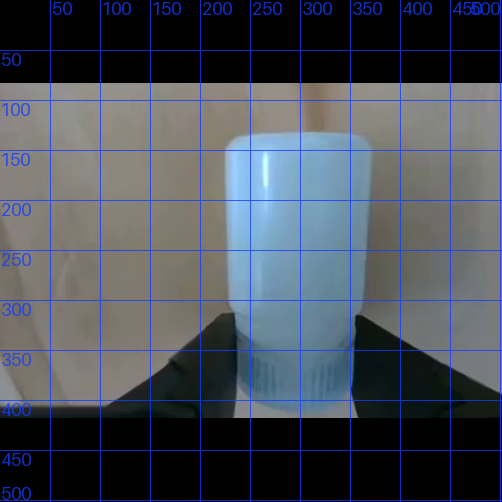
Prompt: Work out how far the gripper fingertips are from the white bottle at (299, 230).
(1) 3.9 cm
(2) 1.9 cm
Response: (1) 3.9 cm

